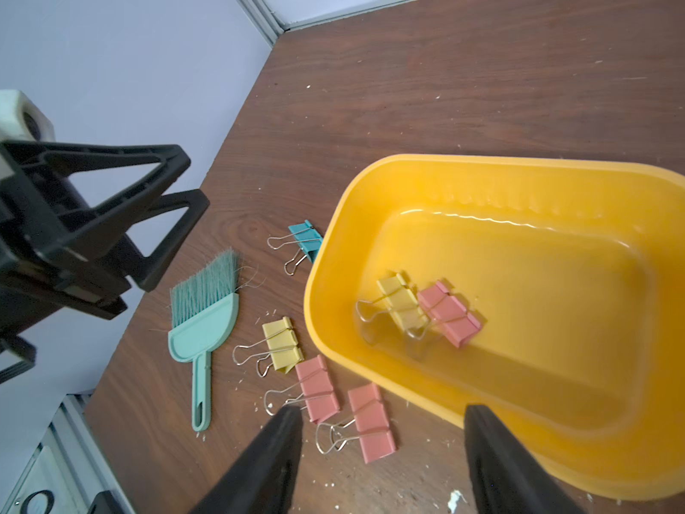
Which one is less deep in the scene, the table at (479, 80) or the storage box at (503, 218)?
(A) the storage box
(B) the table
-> (A)
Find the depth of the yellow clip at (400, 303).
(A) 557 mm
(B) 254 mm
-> (B)
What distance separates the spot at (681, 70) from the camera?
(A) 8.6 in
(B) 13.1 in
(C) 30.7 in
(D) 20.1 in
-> (A)
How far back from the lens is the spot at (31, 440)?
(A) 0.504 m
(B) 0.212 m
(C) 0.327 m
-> (A)
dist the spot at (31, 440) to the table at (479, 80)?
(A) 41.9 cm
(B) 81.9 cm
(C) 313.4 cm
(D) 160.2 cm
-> (B)
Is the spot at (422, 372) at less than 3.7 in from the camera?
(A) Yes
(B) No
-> (B)
